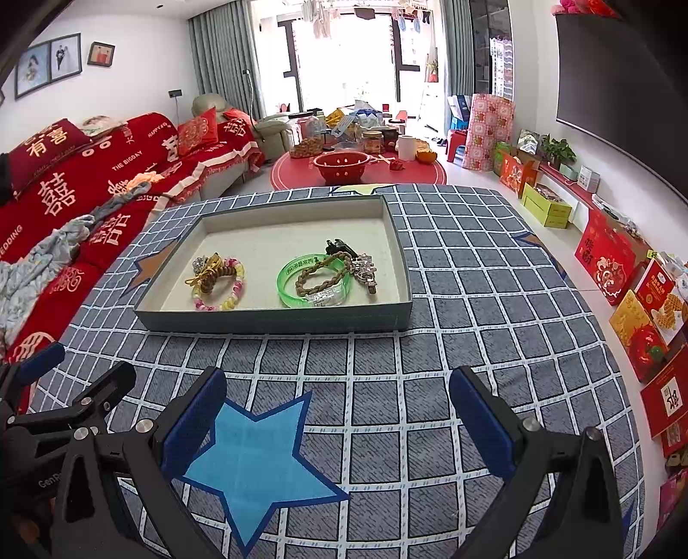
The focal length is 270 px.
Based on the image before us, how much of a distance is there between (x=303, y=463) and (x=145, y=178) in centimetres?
162.4

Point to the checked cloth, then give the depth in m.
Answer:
(387, 366), 0.204 m

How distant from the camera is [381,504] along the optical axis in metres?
0.13

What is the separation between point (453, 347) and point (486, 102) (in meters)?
2.54

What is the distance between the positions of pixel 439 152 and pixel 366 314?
300.9cm

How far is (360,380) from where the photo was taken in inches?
7.78

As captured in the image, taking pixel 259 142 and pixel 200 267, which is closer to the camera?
pixel 200 267

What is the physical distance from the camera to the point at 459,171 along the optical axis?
202.6 cm

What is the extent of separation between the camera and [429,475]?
0.454 ft

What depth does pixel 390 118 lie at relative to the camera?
1.25 meters

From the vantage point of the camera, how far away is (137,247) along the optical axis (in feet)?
1.35

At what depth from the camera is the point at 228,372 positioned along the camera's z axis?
210mm

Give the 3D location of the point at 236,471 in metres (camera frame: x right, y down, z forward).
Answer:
(-0.072, 0.127, 0.149)

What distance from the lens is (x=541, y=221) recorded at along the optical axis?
135.2 cm

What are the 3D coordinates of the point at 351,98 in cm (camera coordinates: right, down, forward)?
(24.2, -331.7, 358.9)

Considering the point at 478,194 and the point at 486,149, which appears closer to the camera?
the point at 478,194

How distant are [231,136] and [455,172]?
6.325 feet

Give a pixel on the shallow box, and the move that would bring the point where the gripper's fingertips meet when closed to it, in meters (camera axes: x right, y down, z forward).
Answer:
(275, 320), offset (-0.053, -0.013, 0.093)

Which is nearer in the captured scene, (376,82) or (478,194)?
(478,194)
